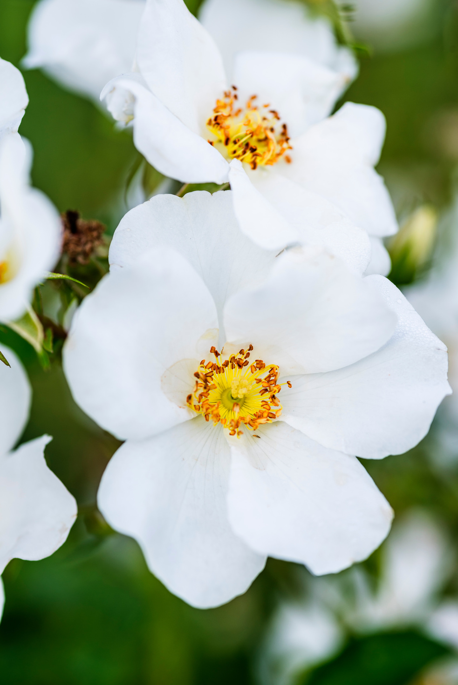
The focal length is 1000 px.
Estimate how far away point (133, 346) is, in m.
0.173
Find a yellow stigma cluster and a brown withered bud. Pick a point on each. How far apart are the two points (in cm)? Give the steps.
Yellow stigma cluster: at (235, 392), depth ≈ 19.6 cm
Brown withered bud: at (80, 237), depth ≈ 19.9 cm
Offset in the image plane ≈ 4.4 cm
Depth offset = 19.9 − 19.6 = 0.3 cm
Distance = √(offset in the image plane² + depth offset²) = √(4.4² + 0.3²) = 4.4 cm
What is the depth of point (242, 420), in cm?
19.5
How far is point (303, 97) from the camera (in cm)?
21.3
